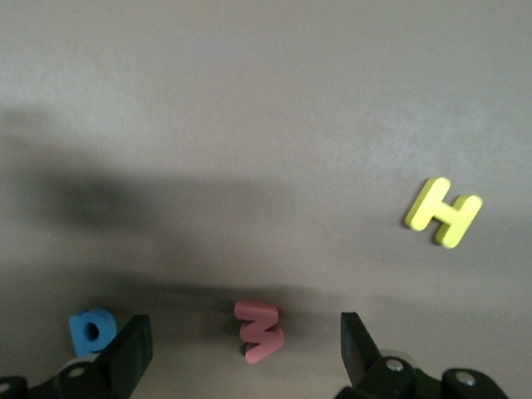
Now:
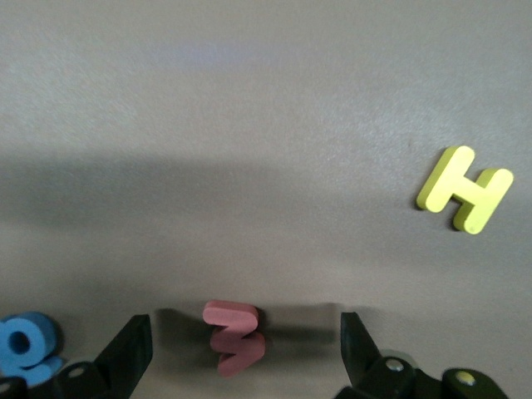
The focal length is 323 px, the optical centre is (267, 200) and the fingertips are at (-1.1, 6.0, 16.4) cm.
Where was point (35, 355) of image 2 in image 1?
[102, 342]
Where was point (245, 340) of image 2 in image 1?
[268, 332]
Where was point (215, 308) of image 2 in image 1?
[243, 306]
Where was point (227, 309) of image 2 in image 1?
[253, 307]
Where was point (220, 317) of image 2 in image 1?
[247, 313]
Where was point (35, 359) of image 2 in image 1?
[101, 345]
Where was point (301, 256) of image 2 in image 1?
[312, 265]
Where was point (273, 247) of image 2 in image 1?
[289, 257]
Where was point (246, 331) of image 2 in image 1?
[268, 325]
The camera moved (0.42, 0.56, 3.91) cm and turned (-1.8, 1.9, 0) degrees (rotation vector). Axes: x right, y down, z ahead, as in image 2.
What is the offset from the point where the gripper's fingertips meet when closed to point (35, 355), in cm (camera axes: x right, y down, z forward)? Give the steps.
Same point in image 1: (102, 342)
Lens distortion: small
Corrected for the turn = (102, 342) rotated by (1.8, -1.9, 0) degrees = (91, 332)
Parallax in x = 91 - 35 = 56 px
Pixels from centre = 91 - 267 = -176 px
Depth = (focal length × move right - pixels from centre × move ahead) / parallax = (323 × 0.42 - (-176) × 3.91) / 56 = (135.66 - (-688.16)) / 56 = 823.82 / 56 = 14.7 cm
Right of the camera = (x - centre x) × depth / focal length = (35 - 267) × 14.7 / 323 = -10.6 cm
Down from the camera = (y - centre y) × depth / focal length = (355 - 200) × 14.7 / 323 = 7.1 cm
From the fingertips = (right, down, depth) - fingertips = (-10.6, 7.1, 14.7) - (-1.1, 6.0, 16.4) = (-9.5, 1.1, -1.7) cm
Between the fingers? no
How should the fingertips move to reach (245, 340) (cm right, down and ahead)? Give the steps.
Same point in image 1: (268, 332)
Lens distortion: small
Corrected for the turn = (268, 332) rotated by (1.8, -1.9, 0) degrees = (257, 320)
Parallax in y = 320 - 340 = -20 px
Pixels from centre = 320 - 200 = 120 px
Depth = (focal length × move down - pixels from centre × move ahead) / parallax = (323 × 0.56 - 120 × 3.91) / (-20) = (180.88 - 469.2) / (-20) = -288.32 / (-20) = 14.4 cm
Right of the camera = (x - centre x) × depth / focal length = (245 - 267) × 14.4 / 323 = -1.0 cm
Down from the camera = (y - centre y) × depth / focal length = (340 - 200) × 14.4 / 323 = 6.2 cm
From the fingertips = (right, down, depth) - fingertips = (-1.0, 6.2, 14.4) - (-1.1, 6.0, 16.4) = (0.1, 0.2, -2.0) cm
Between the fingers? yes
